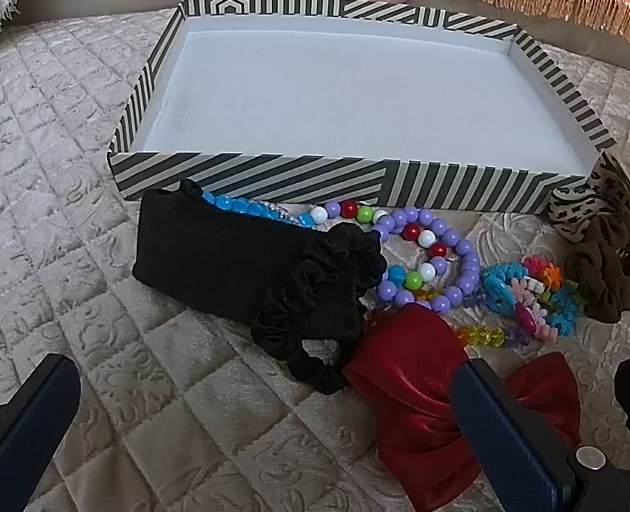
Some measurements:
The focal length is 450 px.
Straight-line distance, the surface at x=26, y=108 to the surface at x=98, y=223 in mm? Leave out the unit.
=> 173
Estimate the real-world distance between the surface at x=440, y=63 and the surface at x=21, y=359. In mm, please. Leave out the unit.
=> 387
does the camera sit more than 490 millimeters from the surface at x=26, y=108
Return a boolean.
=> False
